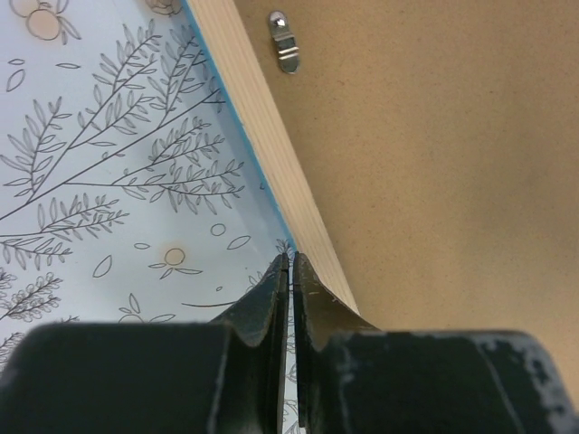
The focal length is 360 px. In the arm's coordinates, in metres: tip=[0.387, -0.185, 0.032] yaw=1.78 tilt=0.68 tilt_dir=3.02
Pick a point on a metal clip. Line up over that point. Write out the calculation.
Metal clip: pixel (280, 31)
Spot straight below the gripper: (279, 249)
Gap right in the image: about -0.002 m
Gap up in the image: about 0.092 m
Image right, in the arm's axes = (cos(yaw), sin(yaw)) = (cos(1.78), sin(1.78)) = (-0.208, 0.978)
Image up, in the arm's axes = (-sin(yaw), cos(yaw)) = (-0.978, -0.208)
Move = gap right * image right + gap up * image up = -0.002 * (-0.208, 0.978) + 0.092 * (-0.978, -0.208) = (-0.090, -0.021) m
Goal = tip + move = (0.387, -0.185) + (-0.090, -0.021) = (0.297, -0.206) m
Length of the move = sqrt((-0.090)^2 + (-0.021)^2) = 0.092 m
Lined up already (within 0.02 m)? 0.092 >= 0.02, so no
